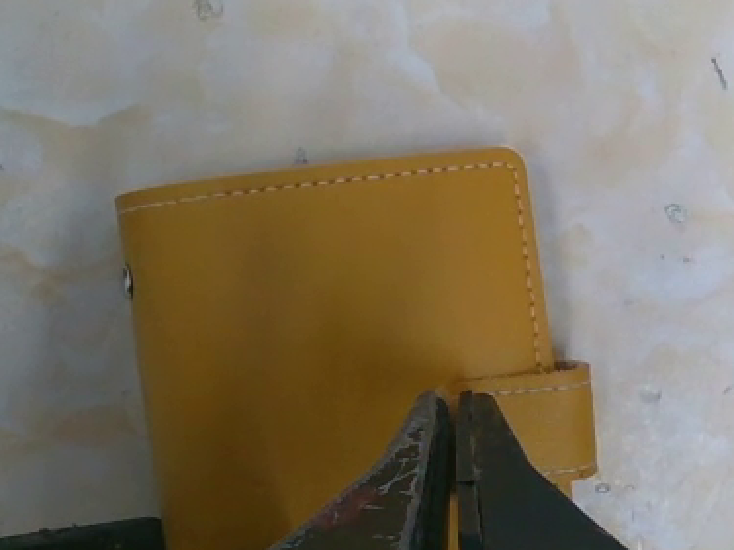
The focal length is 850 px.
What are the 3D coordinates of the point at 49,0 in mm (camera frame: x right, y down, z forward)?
(-61, -53, 174)

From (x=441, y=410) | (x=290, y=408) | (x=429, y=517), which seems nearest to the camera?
(x=429, y=517)

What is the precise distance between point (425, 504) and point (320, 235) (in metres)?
0.074

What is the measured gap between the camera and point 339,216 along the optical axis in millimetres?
160

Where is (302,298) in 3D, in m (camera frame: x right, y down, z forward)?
(-0.011, 0.004, 0.160)

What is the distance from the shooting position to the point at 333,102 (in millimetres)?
173

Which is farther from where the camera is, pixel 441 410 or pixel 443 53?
pixel 443 53

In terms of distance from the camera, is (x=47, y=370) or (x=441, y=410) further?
(x=47, y=370)

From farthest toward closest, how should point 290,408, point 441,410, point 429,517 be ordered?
point 290,408
point 441,410
point 429,517

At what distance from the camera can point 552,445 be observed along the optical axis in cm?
15.9

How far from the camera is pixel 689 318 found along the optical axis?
17.1 cm

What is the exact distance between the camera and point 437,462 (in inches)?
4.33

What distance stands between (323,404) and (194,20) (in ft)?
0.262

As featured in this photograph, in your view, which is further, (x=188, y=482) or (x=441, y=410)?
(x=188, y=482)

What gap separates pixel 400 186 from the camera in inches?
6.29

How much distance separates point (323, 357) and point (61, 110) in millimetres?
71

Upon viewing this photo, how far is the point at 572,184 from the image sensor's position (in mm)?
172

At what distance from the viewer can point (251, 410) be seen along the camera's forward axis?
0.525 feet

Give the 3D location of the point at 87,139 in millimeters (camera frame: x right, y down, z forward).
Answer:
(-54, -26, 174)

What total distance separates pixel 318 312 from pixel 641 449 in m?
0.073

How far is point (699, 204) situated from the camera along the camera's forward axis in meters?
0.171

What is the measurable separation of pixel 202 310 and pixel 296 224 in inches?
0.92

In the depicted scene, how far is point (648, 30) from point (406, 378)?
8.8 cm
